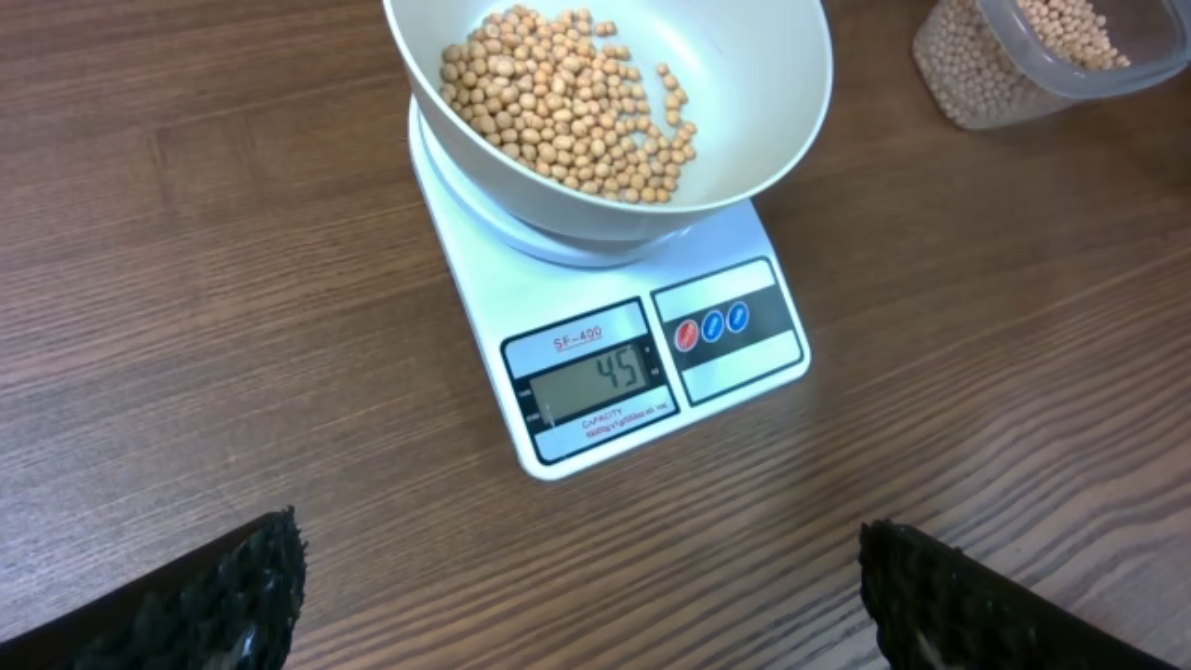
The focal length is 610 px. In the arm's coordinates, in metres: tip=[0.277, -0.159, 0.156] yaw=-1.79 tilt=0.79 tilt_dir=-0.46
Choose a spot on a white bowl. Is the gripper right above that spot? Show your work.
White bowl: at (741, 47)
Where the gripper would land: (499, 535)
Error right in the picture ≈ 0.089 m
Error up in the picture ≈ 0.206 m
Picture right, in the arm's axes = (cos(yaw), sin(yaw)) = (cos(-1.79), sin(-1.79)) = (-0.217, -0.976)
Picture up, in the arm's axes = (-sin(yaw), cos(yaw)) = (0.976, -0.217)
Move = error right * picture right + error up * picture up = 0.089 * (-0.217, -0.976) + 0.206 * (0.976, -0.217) = (0.182, -0.132) m
Goal = tip + move = (0.277, -0.159) + (0.182, -0.132) = (0.459, -0.291) m
Length of the move = sqrt(0.182^2 + (-0.132)^2) = 0.225 m
Lined up (within 0.02 m)? 0.225 >= 0.02, so no
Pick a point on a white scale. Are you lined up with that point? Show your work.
White scale: at (639, 334)
Where the gripper would land: (499, 535)
Error right in the picture ≈ 0.055 m
Error up in the picture ≈ 0.085 m
Picture right, in the arm's axes = (cos(yaw), sin(yaw)) = (cos(-1.79), sin(-1.79)) = (-0.217, -0.976)
Picture up, in the arm's axes = (-sin(yaw), cos(yaw)) = (0.976, -0.217)
Move = error right * picture right + error up * picture up = 0.055 * (-0.217, -0.976) + 0.085 * (0.976, -0.217) = (0.071, -0.072) m
Goal = tip + move = (0.277, -0.159) + (0.071, -0.072) = (0.348, -0.231) m
Length of the move = sqrt(0.071^2 + (-0.072)^2) = 0.101 m
Lined up (within 0.02 m)? 0.101 >= 0.02, so no
